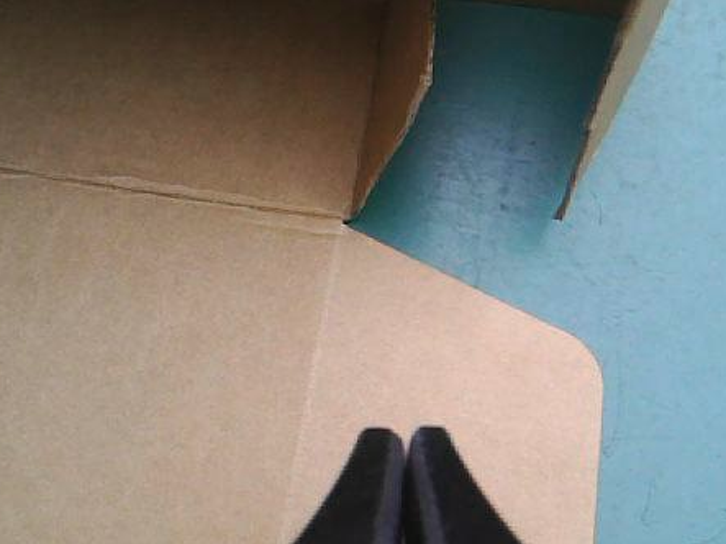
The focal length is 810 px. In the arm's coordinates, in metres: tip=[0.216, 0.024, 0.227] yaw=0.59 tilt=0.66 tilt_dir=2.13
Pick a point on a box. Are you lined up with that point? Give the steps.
Box: at (140, 340)
Spot straight below the gripper: (379, 502)
Error right in the picture ≈ -0.082 m
Error up in the picture ≈ 0.051 m
Picture right, in the arm's axes = (cos(yaw), sin(yaw)) = (cos(0.59), sin(0.59)) = (0.831, 0.556)
Picture up, in the arm's axes = (-sin(yaw), cos(yaw)) = (-0.556, 0.831)
Move = error right × picture right + error up × picture up = -0.082 × (0.831, 0.556) + 0.051 × (-0.556, 0.831) = (-0.096, -0.003) m
Goal = tip + move = (0.216, 0.024) + (-0.096, -0.003) = (0.120, 0.021) m
Length of the move = √((-0.096)² + (-0.003)²) = 0.096 m
Lined up (within 0.02 m)? 0.096 ≥ 0.02, so no
